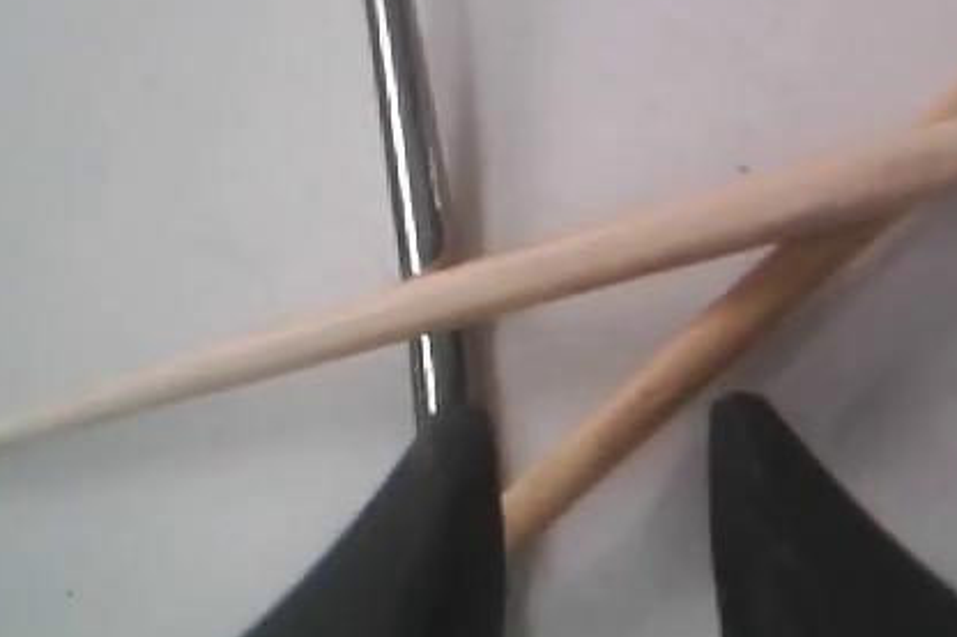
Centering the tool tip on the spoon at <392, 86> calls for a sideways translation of 2 centimetres to the left.
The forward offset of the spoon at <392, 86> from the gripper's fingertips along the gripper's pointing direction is 4 centimetres.
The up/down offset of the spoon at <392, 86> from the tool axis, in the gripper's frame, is 4 centimetres up.
